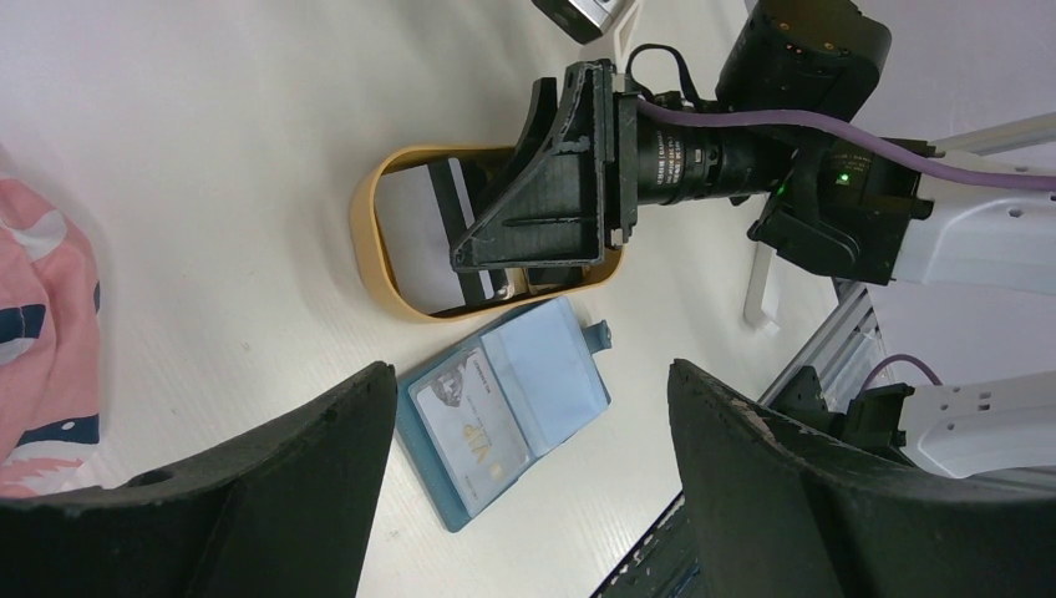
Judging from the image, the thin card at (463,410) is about 9.4 cm long.
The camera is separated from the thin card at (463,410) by 34.3 cm.
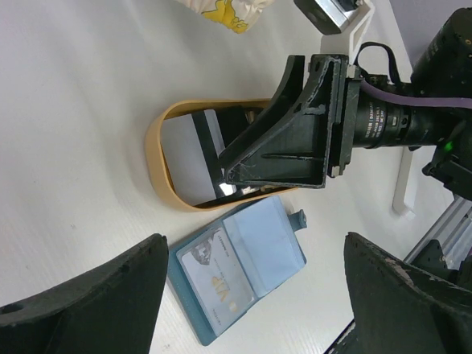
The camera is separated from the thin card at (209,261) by 34.5 cm.
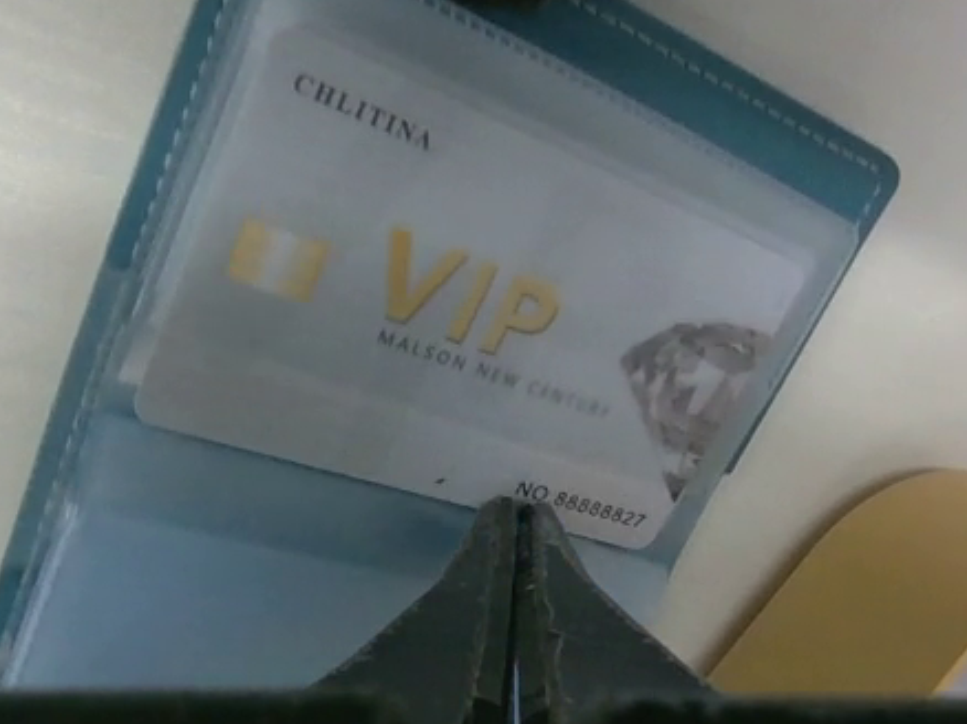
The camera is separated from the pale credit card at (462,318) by 13.3 cm.
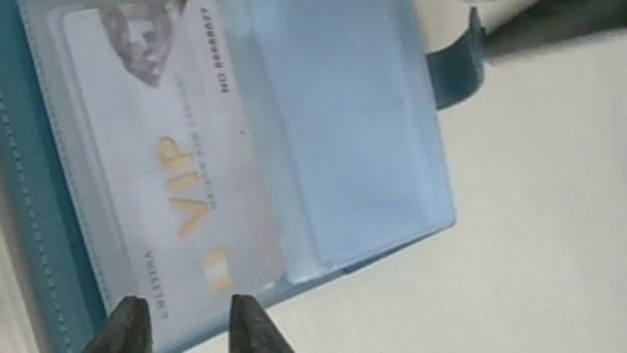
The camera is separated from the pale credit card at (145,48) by 21.1 cm.
